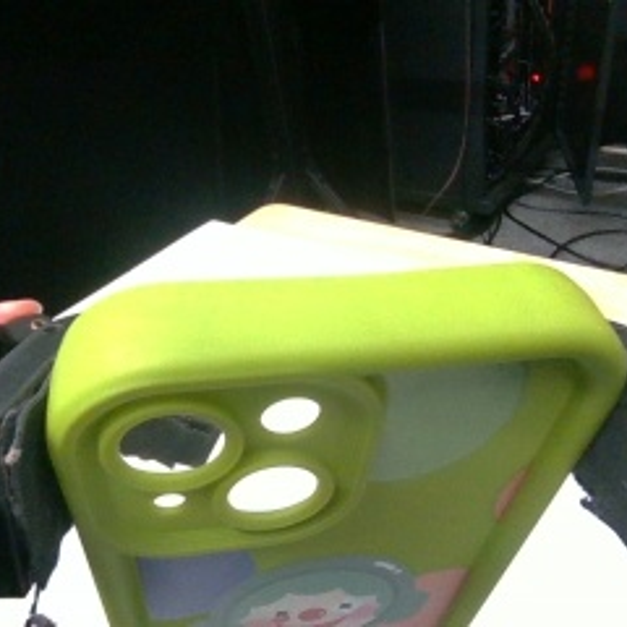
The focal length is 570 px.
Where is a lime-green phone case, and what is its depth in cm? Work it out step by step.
Pixel: (395, 398)
Opposite edges: (55, 467), (589, 438)
Apparent span = √((589 - 55)² + (467 - 438)²) = 535 px
Actual span ≈ 7.1 cm
Depth = focal length × actual span / apparent span = 570 × 7.1 / 535 = 7.6 cm
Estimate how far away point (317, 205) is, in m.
1.682
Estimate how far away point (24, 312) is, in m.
0.190
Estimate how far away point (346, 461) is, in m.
0.076
